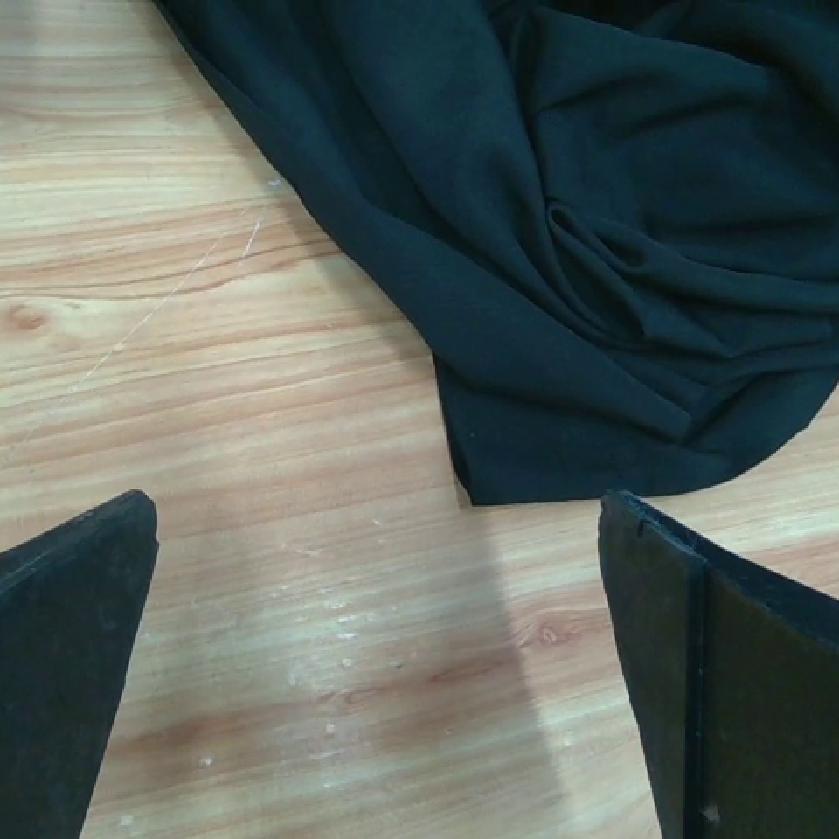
[request] How far must the end effector move forward until its tips are level with the black cloth seen at (719,210)?
1. 22 cm
2. 14 cm
3. 9 cm
[reply] 3
